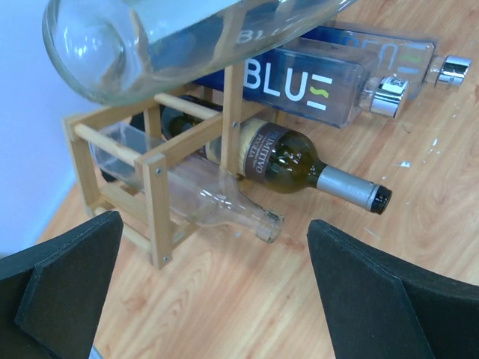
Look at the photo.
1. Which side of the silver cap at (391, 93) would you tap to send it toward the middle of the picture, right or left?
right
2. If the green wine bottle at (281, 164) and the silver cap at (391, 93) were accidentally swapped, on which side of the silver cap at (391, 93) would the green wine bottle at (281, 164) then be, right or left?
right
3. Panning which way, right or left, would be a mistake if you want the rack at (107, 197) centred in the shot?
right
